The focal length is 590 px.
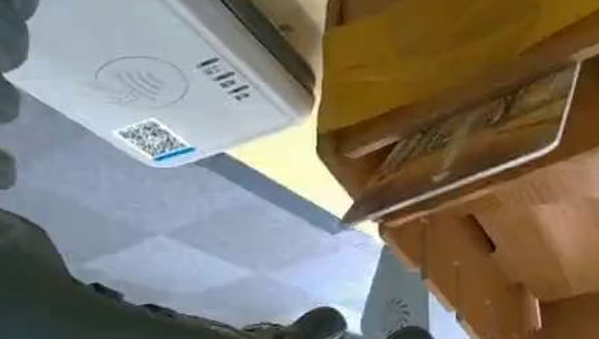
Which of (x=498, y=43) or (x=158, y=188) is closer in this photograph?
(x=498, y=43)

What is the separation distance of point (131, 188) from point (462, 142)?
6.423 feet

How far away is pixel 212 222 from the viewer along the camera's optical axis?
86.08 inches

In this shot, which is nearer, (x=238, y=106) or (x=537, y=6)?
(x=537, y=6)

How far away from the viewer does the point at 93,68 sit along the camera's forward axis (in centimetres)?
21.8

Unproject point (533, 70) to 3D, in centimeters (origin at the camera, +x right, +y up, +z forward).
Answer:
(5.9, 2.5, 14.1)

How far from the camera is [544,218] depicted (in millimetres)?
226

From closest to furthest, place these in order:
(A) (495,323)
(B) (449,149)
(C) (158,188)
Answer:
(B) (449,149), (A) (495,323), (C) (158,188)

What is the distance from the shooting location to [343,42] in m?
0.198

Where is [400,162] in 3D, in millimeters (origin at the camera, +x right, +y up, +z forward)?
(26, 2, 150)

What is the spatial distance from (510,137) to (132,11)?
12.6 centimetres

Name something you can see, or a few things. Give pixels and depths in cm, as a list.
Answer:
- white sensor (151, 64): 21.4 cm
- card (467, 141): 13.2 cm

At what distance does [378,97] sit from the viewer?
0.177m

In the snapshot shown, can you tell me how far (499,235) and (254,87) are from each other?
119mm

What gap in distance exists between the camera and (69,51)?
0.694 feet

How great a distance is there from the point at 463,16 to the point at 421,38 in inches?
0.58

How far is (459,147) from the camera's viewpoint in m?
0.132

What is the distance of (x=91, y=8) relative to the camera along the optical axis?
19.3 centimetres
